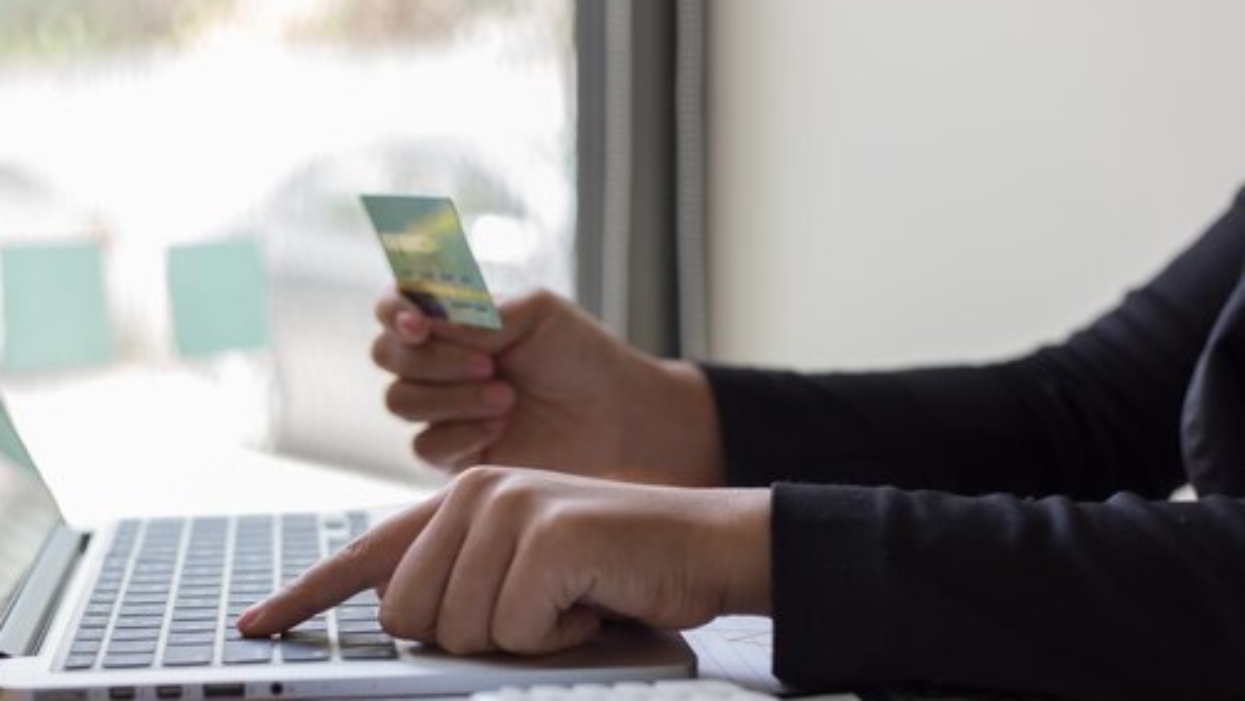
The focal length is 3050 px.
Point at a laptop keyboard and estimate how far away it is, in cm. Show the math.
Location: (212, 592)
Endpoints: (85, 605), (373, 592)
Apparent size = √((373 − 85)² + (605 − 592)²) = 288 px
True size ≈ 10.2 cm
Distance = focal length × true size / apparent size = 3050 × 10.2 / 288 = 108.0 cm
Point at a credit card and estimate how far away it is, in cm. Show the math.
Location: (433, 257)
Endpoints: (386, 197), (485, 326)
Apparent size = √((485 − 386)² + (326 − 197)²) = 163 px
True size ≈ 6.5 cm
Distance = focal length × true size / apparent size = 3050 × 6.5 / 163 = 121.6 cm
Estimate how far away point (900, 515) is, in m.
0.945
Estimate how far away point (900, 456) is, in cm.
129.9
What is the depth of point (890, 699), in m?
0.950
